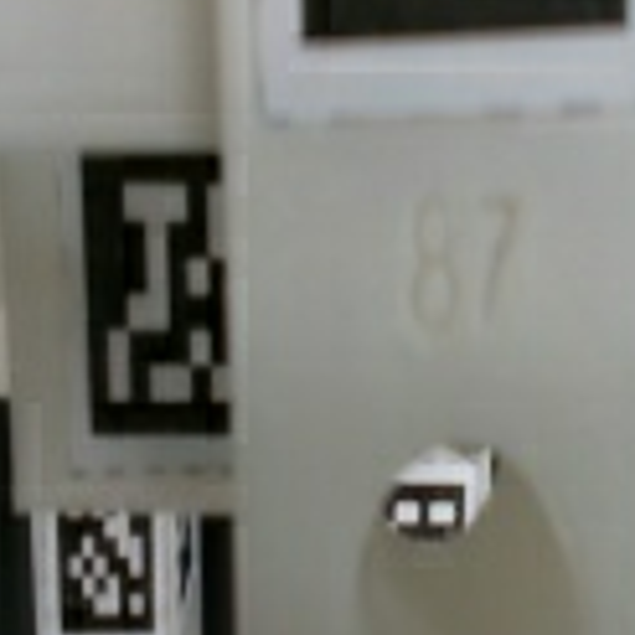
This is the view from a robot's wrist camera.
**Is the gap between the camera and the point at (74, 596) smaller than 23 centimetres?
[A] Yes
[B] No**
A

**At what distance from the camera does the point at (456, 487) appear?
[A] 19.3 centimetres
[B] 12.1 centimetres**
A

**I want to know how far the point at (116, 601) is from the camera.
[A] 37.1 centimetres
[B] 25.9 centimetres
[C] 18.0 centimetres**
C

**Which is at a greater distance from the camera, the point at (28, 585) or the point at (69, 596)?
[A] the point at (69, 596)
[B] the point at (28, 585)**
B

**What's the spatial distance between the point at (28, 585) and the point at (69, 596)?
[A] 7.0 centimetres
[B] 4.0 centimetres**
B

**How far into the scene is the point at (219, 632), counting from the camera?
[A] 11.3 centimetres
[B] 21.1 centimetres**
B

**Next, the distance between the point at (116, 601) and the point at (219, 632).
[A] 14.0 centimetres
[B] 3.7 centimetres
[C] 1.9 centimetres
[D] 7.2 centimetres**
B

